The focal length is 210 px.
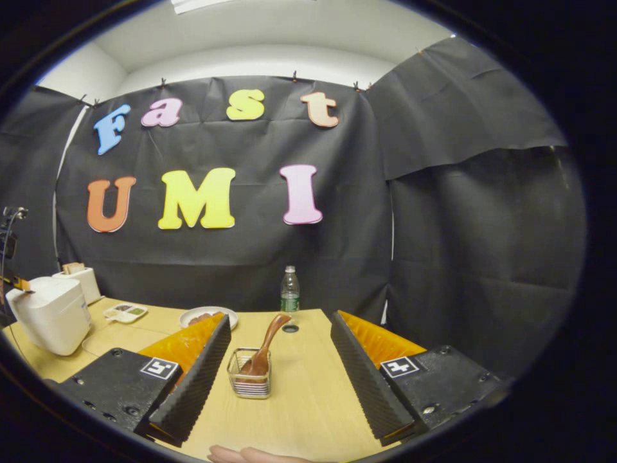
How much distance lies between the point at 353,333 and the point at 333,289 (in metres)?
0.853

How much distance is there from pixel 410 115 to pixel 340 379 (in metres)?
1.120

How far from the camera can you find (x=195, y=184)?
2.631 ft

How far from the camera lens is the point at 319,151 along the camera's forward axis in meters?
0.933

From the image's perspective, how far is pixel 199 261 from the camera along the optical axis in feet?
2.563

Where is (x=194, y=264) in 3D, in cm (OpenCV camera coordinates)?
(-48.0, 16.1, 77.2)

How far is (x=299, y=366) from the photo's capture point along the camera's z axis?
0.391 metres

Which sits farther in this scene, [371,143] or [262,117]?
[371,143]

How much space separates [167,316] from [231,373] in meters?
0.478

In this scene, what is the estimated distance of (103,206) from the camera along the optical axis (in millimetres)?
616

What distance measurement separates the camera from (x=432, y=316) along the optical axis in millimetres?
674

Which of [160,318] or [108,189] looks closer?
[160,318]

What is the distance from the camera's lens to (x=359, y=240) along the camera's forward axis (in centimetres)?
96.1

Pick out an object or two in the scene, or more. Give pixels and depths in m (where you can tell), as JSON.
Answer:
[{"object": "wire chopstick holder", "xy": [249, 382]}, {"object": "bottle", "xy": [287, 290], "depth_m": 0.641}]

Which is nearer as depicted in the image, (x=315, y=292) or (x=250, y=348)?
(x=250, y=348)

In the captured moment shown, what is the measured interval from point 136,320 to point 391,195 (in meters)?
1.269

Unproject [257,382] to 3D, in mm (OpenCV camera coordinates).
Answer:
(-79, 316, 273)

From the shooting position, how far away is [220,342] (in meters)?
0.106
